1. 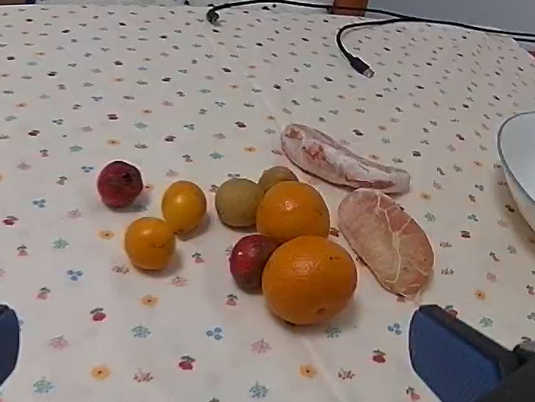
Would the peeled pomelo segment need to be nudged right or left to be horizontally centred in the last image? left
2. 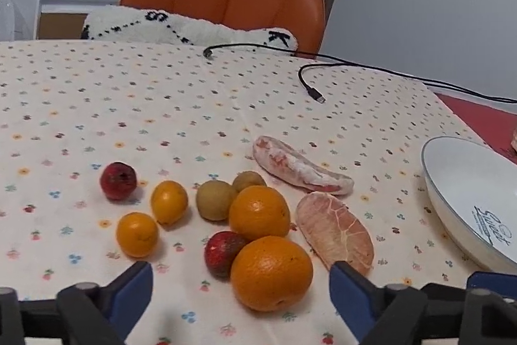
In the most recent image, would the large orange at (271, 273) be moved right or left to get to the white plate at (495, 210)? right
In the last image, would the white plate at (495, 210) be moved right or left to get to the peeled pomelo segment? left
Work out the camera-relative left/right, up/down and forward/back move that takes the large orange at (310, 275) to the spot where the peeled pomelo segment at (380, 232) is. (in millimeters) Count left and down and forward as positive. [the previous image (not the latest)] -48, -12, +60
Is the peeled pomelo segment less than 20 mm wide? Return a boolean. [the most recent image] False
